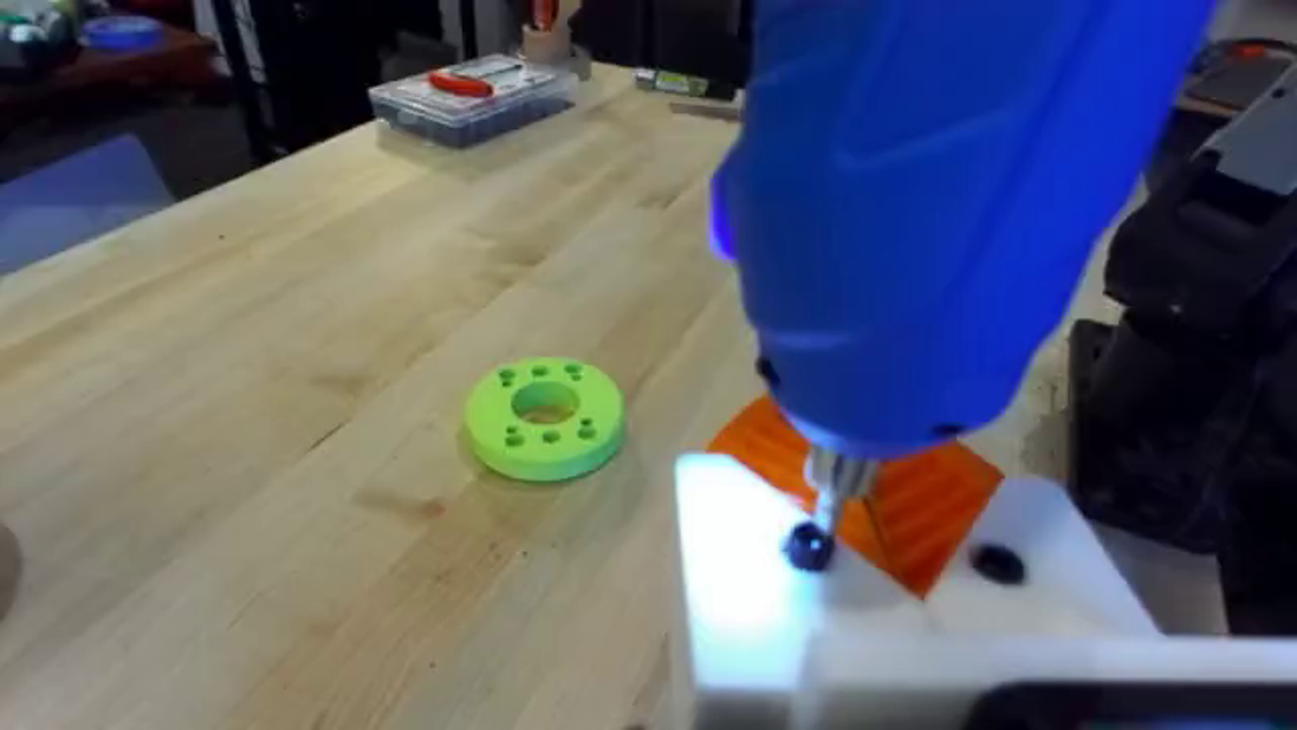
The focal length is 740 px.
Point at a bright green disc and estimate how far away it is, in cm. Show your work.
Pixel: (542, 412)
Edge pixels: (467, 418), (623, 418)
Size in pixels = 623 - 467 = 156 px
Physical size ≈ 8.6 cm
Depth = focal length * physical size / size in pixels = 740 * 8.6 / 156 = 40.8 cm
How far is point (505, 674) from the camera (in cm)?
30.8
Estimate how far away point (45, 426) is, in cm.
41.1
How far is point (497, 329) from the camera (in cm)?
50.6
